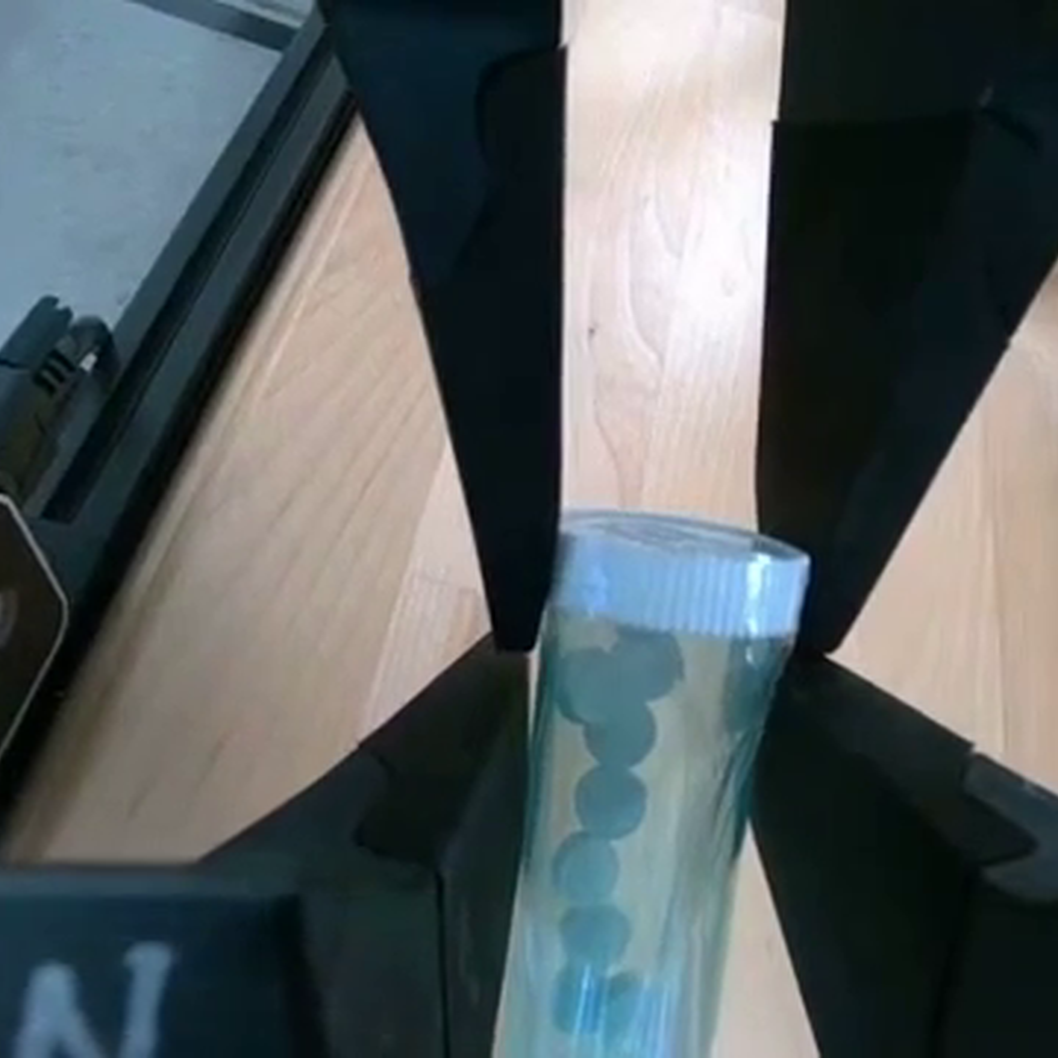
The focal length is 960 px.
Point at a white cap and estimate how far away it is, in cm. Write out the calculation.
Location: (659, 571)
Edge pixels: (559, 558), (804, 593)
Apparent span = √((804 − 559)² + (593 − 558)²) = 247 px
True span ≈ 2.2 cm
Distance = focal length × true span ÷ apparent span = 960 × 2.2 ÷ 247 = 8.6 cm
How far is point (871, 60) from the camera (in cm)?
8.5
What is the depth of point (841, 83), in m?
0.089
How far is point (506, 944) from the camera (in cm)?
9.2
